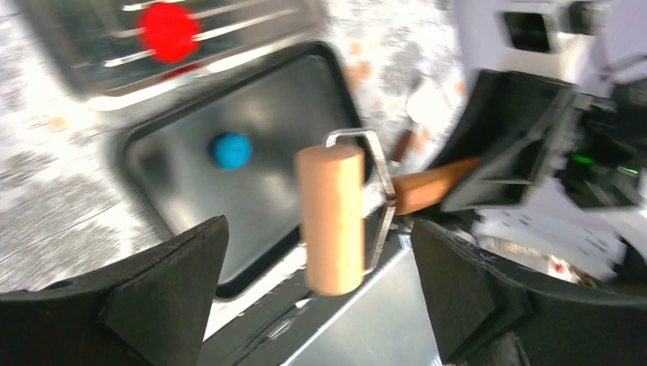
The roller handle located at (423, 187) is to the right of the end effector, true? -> Yep.
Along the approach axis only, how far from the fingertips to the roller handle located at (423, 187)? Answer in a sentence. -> The along-axis distance from the fingertips to the roller handle located at (423, 187) works out to 7.3 centimeters.
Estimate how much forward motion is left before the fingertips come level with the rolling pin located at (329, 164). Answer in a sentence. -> The approach depth from the fingertips to the rolling pin located at (329, 164) is about 4.7 centimeters.
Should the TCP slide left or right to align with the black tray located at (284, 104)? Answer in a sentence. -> To grasp the black tray located at (284, 104), the jaws have to slide left.
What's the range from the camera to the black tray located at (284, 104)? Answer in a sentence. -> From where the picture was taken, the black tray located at (284, 104) is about 46.8 centimeters away.
